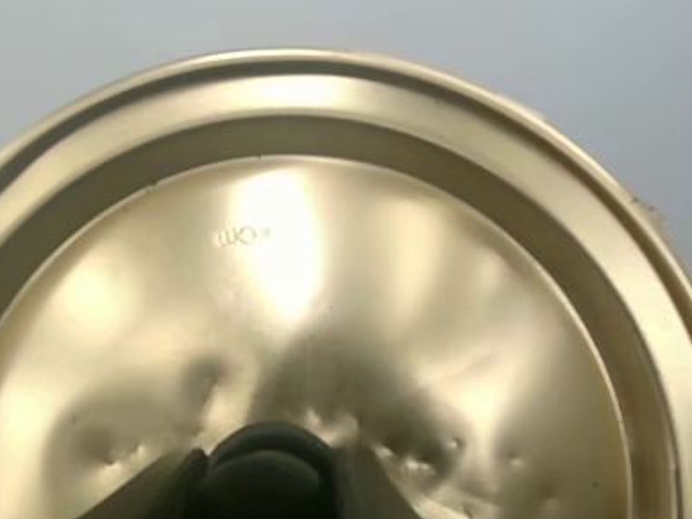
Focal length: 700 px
Q: distance from the round gold metal lid at 299,235 to the spot at 390,383?
[A] 3.6 centimetres
[B] 2.2 centimetres
[C] 5.7 centimetres
A: [A] 3.6 centimetres
Q: distance from the spot at 328,246 to the spot at 312,403?
[A] 3.2 centimetres
[B] 1.6 centimetres
[C] 6.4 centimetres
A: [A] 3.2 centimetres
Q: distance from the spot at 435,466 to the spot at 4,213?
[A] 10.1 centimetres
[B] 5.4 centimetres
A: [A] 10.1 centimetres
Q: distance from the spot at 294,228 to the spot at 247,99?
[A] 5.7 centimetres
[B] 2.7 centimetres
A: [B] 2.7 centimetres
Q: At what distance from the camera does the round gold metal lid at 299,235 appear?
[A] 14.5 centimetres
[B] 28.5 centimetres
A: [A] 14.5 centimetres
Q: How far from the camera would you say the spot at 390,383 is?
[A] 14.0 centimetres
[B] 7.2 centimetres
[C] 1.9 centimetres
[D] 3.7 centimetres
A: [A] 14.0 centimetres
